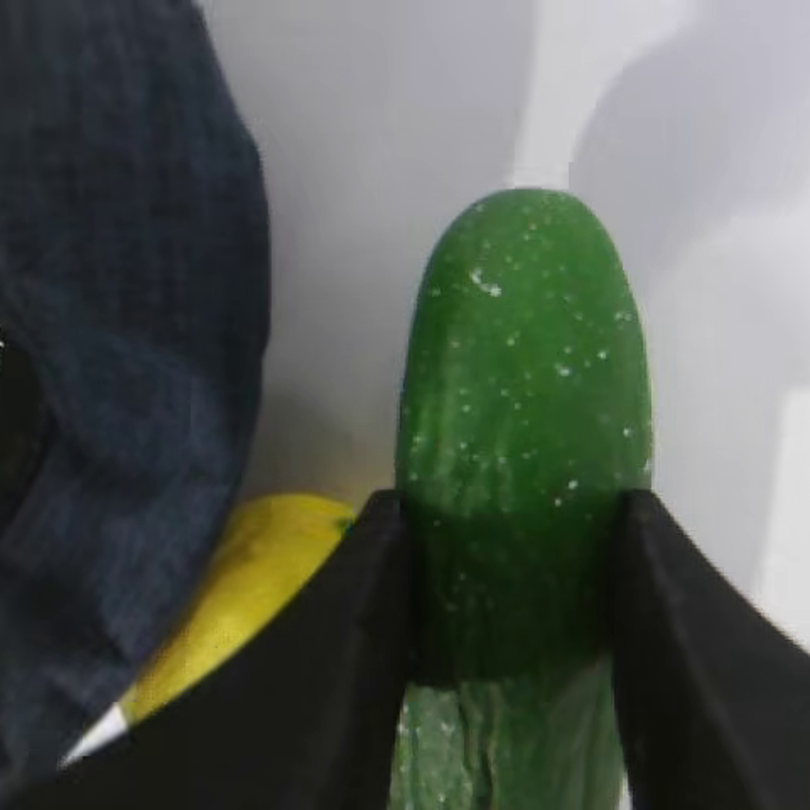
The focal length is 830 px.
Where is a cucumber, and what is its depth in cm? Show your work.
Pixel: (525, 421)
Opposite edges: (406, 498), (617, 502)
Size in pixels = √((617 − 406)² + (502 − 498)²) = 211 px
True size ≈ 2.8 cm
Depth = focal length × true size ÷ size in pixels = 830 × 2.8 ÷ 211 = 11.0 cm
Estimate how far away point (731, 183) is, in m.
0.165
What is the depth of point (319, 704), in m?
0.069
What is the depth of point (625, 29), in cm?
17.0
